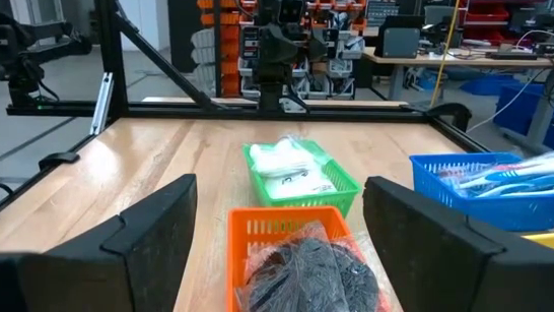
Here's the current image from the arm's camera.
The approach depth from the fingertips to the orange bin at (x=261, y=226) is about 0.190 m.
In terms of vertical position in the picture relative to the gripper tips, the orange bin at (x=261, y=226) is further down.
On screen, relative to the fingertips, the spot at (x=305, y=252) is lower.
